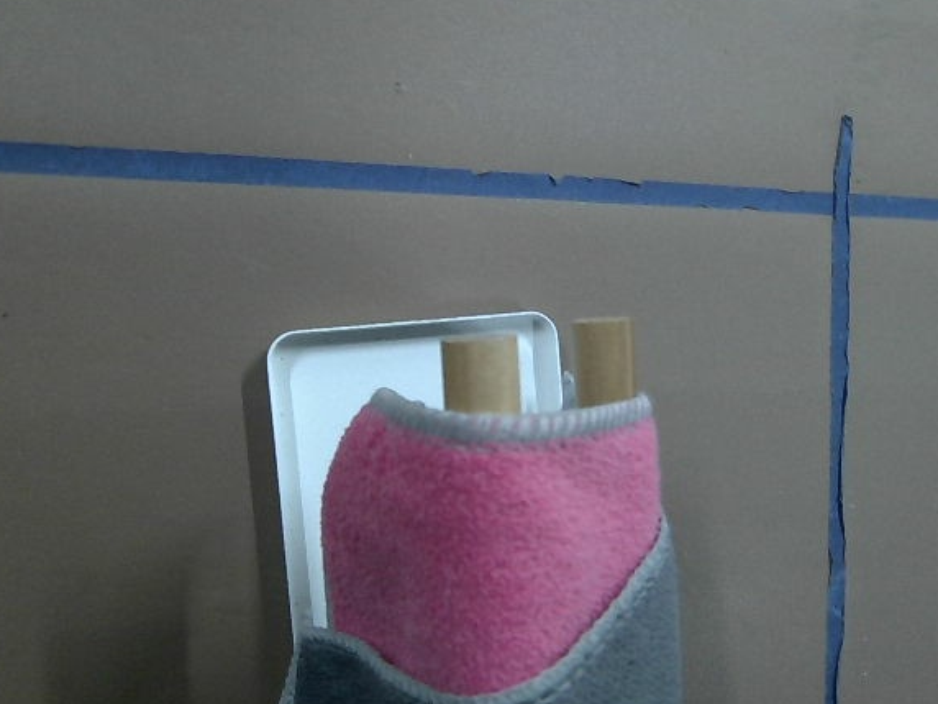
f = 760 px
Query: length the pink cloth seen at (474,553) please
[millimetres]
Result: 71 millimetres
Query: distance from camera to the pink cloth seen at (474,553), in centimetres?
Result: 15.2 centimetres
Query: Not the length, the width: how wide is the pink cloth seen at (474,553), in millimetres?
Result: 51 millimetres
